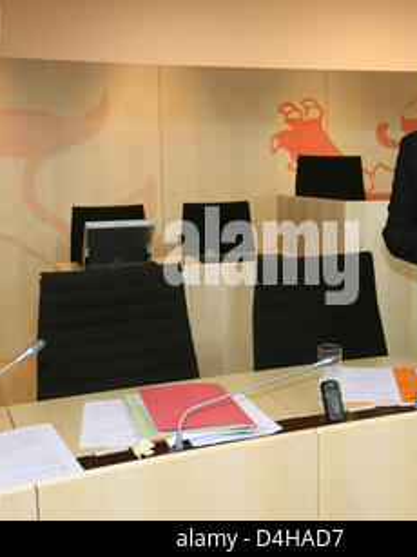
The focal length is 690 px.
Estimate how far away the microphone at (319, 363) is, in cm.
149.3
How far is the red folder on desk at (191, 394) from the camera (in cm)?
170.4
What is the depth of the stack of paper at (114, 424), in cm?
167.4
